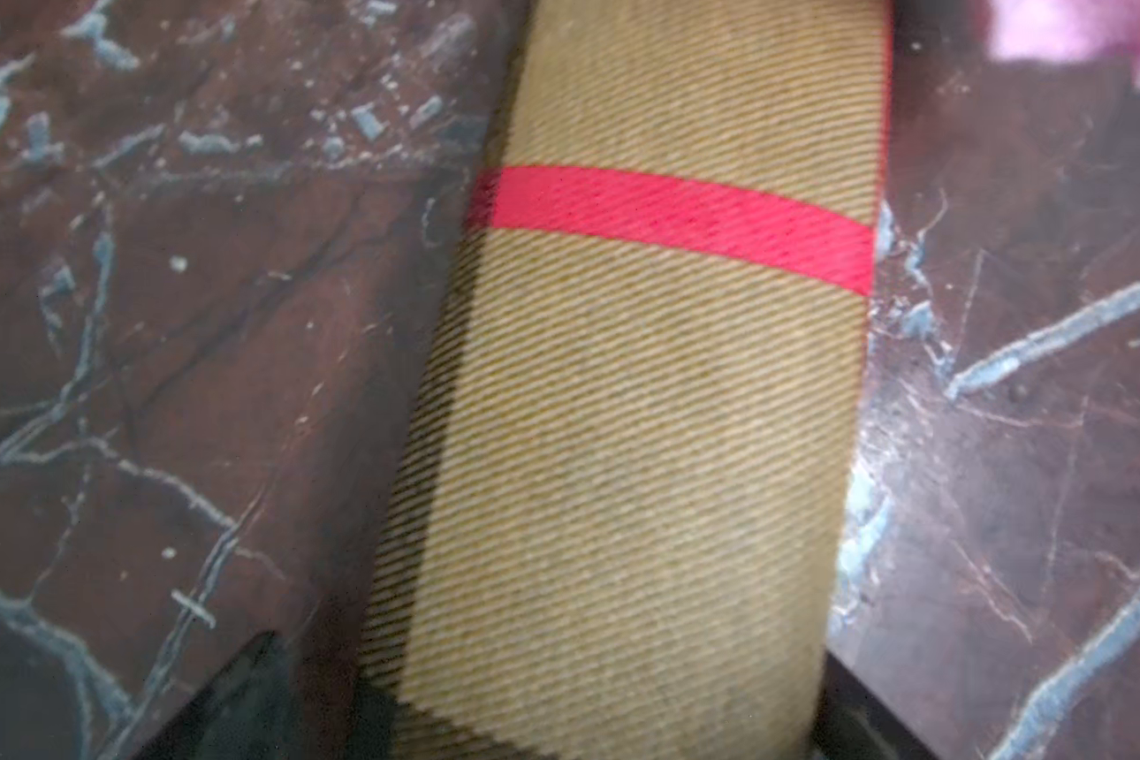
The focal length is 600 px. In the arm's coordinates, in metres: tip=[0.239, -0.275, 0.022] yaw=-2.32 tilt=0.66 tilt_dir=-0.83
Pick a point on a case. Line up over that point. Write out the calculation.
Case: at (673, 385)
Going straight down, the gripper lands at: (528, 650)
Error right in the image ≈ 0.018 m
Error up in the image ≈ 0.038 m
Image right, in the arm's axes = (cos(yaw), sin(yaw)) = (cos(-2.32), sin(-2.32)) = (-0.681, -0.732)
Image up, in the arm's axes = (-sin(yaw), cos(yaw)) = (0.732, -0.681)
Move = error right · image right + error up · image up = 0.018 · (-0.681, -0.732) + 0.038 · (0.732, -0.681) = (0.016, -0.039) m
Target = tip + move = (0.239, -0.275) + (0.016, -0.039) = (0.255, -0.314) m
Distance to move = √(0.016² + (-0.039)²) = 0.042 m
Lined up already (within 0.02 m)? 0.042 ≥ 0.02, so no
